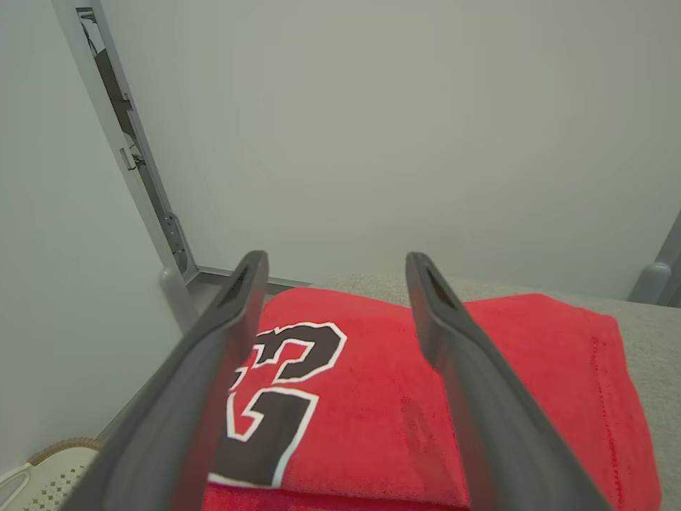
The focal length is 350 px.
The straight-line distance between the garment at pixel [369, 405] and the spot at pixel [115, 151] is 51.7cm.
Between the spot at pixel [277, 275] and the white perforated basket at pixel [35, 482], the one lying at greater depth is the spot at pixel [277, 275].
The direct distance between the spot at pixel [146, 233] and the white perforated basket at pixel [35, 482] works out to 36.9cm.
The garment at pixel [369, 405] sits 13.5cm from the camera.
